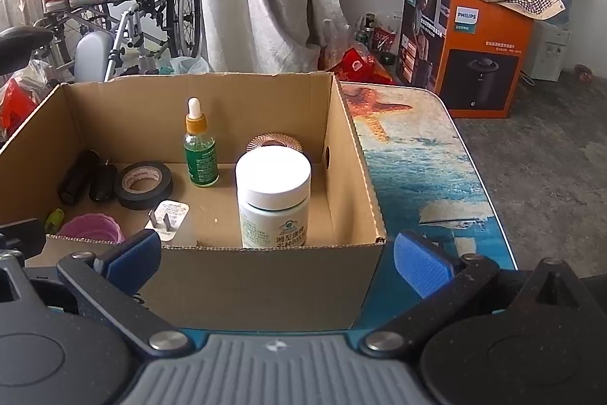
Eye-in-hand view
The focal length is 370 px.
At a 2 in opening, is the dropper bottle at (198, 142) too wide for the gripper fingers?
no
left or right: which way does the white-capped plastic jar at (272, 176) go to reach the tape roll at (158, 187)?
left
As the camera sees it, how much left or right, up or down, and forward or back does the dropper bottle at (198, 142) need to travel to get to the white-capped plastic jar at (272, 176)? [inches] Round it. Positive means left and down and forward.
(-3, 1, -5)
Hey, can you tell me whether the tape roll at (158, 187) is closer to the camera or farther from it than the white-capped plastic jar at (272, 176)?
farther
